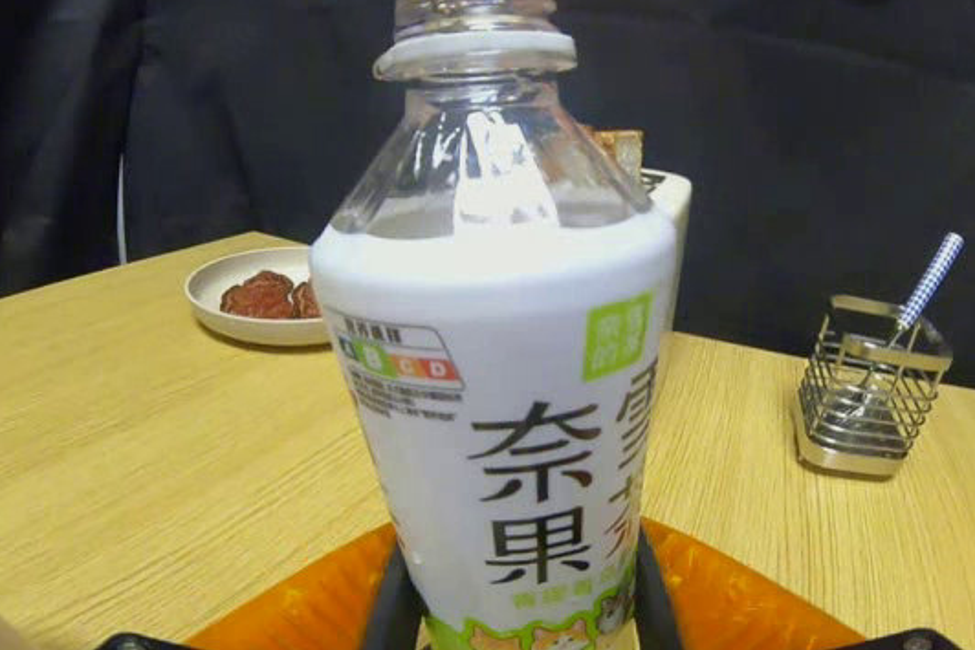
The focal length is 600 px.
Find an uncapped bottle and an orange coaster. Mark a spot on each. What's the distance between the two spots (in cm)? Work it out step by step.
Uncapped bottle: pixel (514, 407), depth ≈ 7.7 cm
Orange coaster: pixel (763, 614), depth ≈ 9.0 cm
Offset in the image plane ≈ 7.0 cm
Depth offset = 9.0 - 7.7 = 1.3 cm
Distance = √(offset in the image plane² + depth offset²) = √(7.0² + 1.3²) = 7.1 cm
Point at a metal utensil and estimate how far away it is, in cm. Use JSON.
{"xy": [930, 281], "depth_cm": 33.7}
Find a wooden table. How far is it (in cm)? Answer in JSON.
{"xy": [109, 423], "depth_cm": 30.2}
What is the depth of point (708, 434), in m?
0.342
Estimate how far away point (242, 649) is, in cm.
7.8
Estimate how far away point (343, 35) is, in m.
0.632
